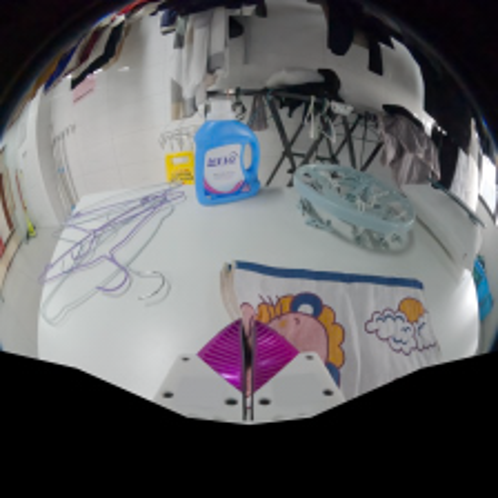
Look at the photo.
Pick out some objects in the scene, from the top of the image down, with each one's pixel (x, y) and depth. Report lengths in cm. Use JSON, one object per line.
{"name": "gray hanging garment", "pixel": [256, 121], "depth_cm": 98.1}
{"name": "yellow package", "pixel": [181, 165], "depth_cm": 125.7}
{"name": "blue detergent bottle", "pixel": [221, 176], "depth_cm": 39.2}
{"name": "light blue plastic basket", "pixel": [374, 210], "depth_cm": 38.0}
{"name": "white cartoon print cloth", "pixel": [370, 332], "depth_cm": 19.4}

